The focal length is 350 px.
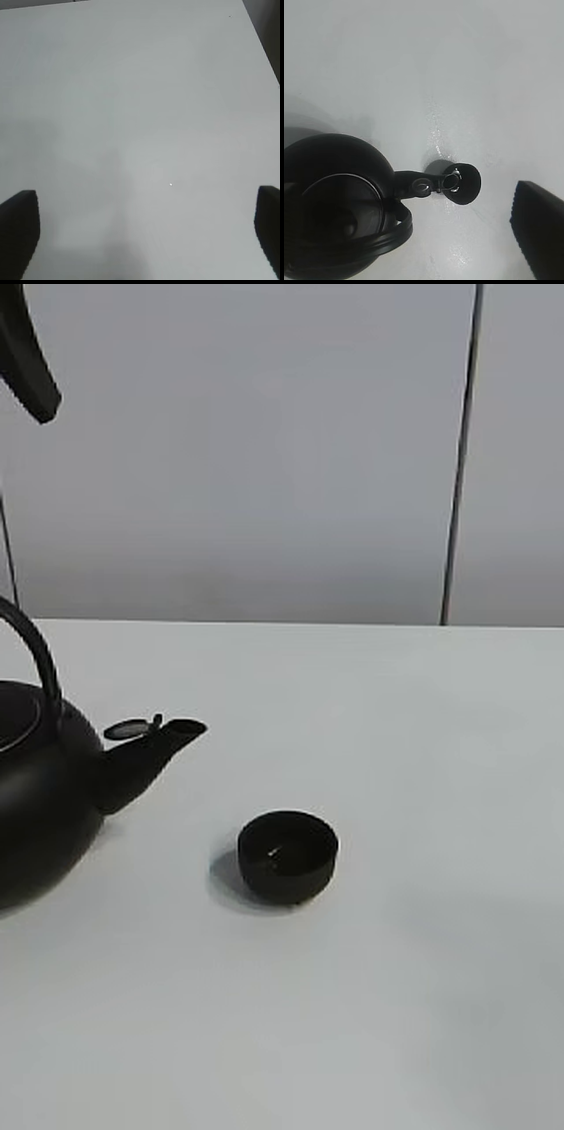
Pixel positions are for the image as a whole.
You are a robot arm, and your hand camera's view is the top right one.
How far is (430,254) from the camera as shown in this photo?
365 mm

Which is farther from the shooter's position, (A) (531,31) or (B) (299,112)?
(A) (531,31)

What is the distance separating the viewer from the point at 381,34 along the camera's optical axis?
34.3 centimetres

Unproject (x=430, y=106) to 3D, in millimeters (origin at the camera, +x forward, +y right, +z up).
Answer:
(367, 7, 35)

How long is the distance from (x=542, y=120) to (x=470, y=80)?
0.356 feet

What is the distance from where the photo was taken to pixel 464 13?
1.272 ft

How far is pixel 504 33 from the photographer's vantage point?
412 mm

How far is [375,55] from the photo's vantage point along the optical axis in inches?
13.40

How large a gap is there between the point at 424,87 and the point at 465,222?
5.97 inches

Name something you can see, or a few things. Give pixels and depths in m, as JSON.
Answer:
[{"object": "kettle", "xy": [332, 197], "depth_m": 0.224}]

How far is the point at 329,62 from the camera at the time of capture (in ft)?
1.048

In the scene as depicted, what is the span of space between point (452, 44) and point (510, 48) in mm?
78

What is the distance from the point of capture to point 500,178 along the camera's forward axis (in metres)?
0.401

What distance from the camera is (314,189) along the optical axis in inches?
8.80

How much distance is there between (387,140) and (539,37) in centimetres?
23.3

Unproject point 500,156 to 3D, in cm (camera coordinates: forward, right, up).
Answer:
(40.4, 8.6, -1.9)
